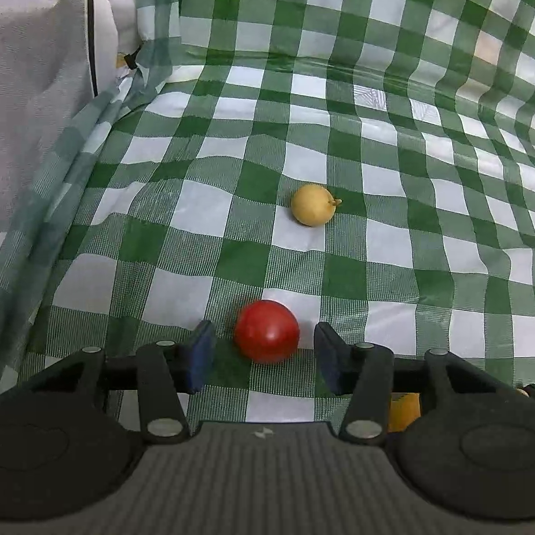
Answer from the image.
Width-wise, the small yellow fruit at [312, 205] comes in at 28 mm.
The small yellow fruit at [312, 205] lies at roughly 194 mm from the camera.
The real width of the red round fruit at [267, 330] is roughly 29 mm.
